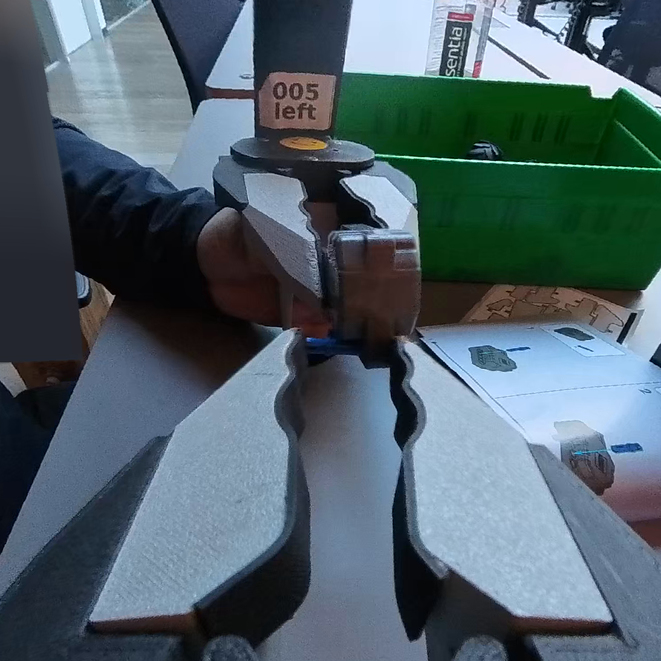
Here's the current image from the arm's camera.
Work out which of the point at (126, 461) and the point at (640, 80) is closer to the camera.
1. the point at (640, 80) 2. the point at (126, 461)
2
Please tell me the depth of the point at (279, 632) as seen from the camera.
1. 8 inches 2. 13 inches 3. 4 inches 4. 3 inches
1
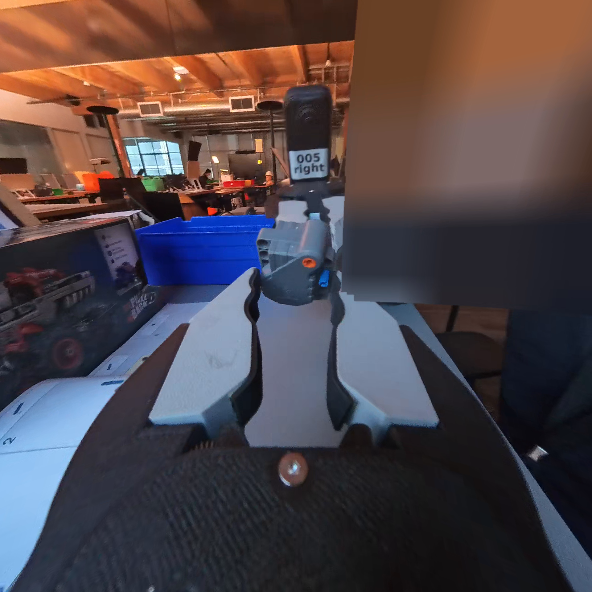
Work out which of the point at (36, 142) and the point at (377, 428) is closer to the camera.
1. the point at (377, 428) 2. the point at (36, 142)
1
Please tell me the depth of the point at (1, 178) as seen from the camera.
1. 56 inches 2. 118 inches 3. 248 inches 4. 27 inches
2
